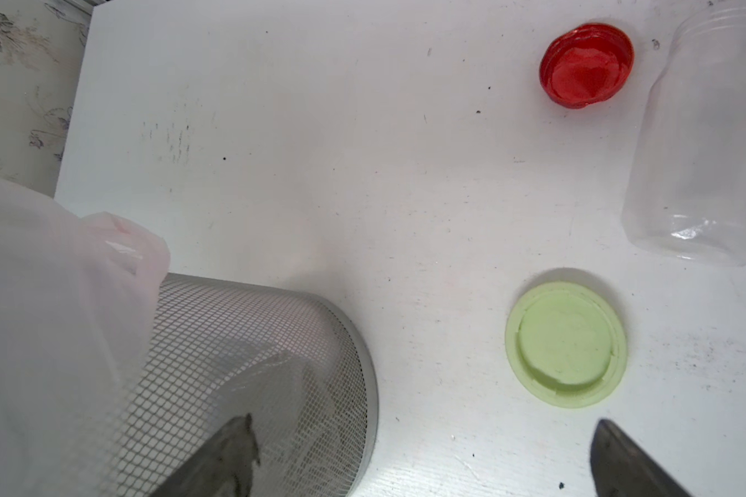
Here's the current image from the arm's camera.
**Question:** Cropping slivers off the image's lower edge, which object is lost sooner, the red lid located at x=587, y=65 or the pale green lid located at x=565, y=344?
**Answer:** the pale green lid

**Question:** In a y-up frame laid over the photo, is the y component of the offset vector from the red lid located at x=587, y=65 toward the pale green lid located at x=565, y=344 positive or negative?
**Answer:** negative

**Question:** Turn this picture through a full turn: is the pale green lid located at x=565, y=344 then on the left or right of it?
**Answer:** right

